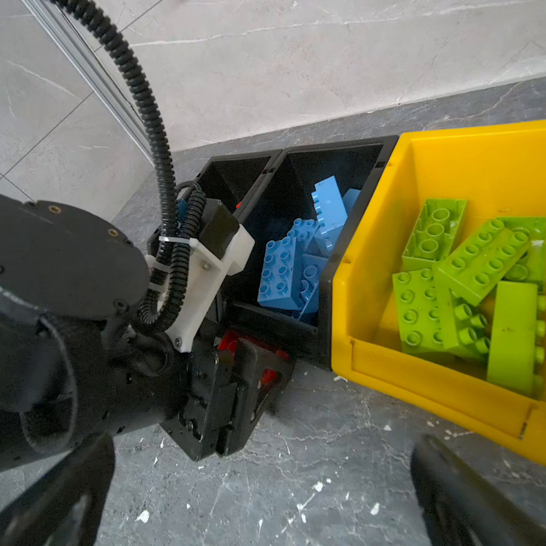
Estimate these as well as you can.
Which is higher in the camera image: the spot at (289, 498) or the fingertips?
the fingertips
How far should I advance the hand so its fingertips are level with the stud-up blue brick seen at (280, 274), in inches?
6.8
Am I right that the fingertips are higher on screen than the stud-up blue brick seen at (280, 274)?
no
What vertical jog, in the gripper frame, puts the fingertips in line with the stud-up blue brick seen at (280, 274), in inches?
down by 1.3
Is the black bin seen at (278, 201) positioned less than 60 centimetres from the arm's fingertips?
yes
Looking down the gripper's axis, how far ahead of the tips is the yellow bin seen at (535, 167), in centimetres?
15.6
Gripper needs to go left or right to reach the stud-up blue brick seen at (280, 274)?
right
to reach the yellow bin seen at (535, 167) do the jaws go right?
yes
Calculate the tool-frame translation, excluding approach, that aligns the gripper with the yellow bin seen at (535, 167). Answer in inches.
right by 7.5; up by 2.1
